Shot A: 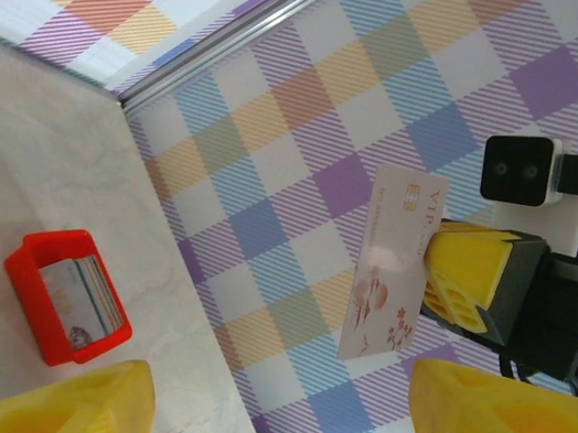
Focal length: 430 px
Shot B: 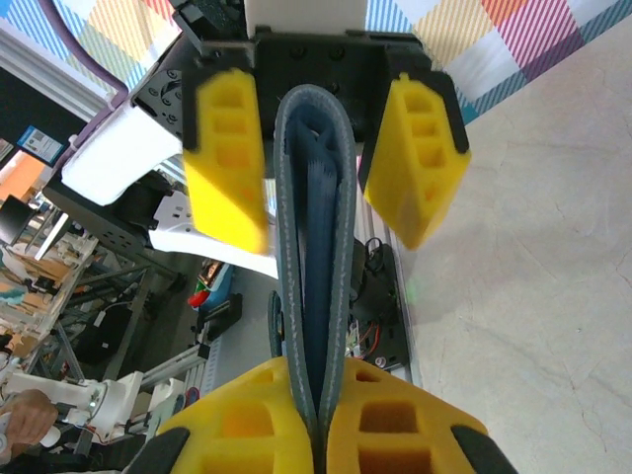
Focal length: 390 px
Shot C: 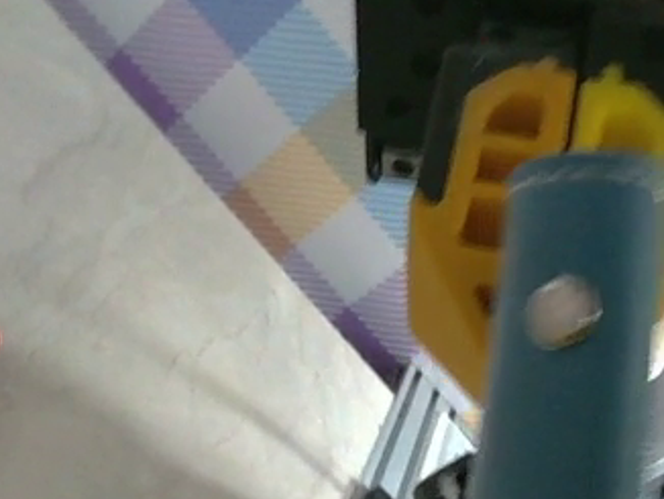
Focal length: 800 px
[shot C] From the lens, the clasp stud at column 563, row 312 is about 74 millimetres away.
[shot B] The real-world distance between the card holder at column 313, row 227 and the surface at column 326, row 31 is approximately 123 millimetres.
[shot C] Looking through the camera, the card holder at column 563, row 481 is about 69 millimetres away.
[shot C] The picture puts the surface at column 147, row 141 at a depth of 753 millimetres.
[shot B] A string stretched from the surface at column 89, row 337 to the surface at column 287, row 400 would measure 3351 millimetres.
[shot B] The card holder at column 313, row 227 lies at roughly 83 millimetres from the camera.
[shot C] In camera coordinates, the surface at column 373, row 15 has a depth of 177 millimetres.
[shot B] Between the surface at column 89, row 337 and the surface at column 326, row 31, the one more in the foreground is the surface at column 326, row 31.
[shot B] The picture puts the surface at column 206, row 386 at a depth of 789 millimetres.
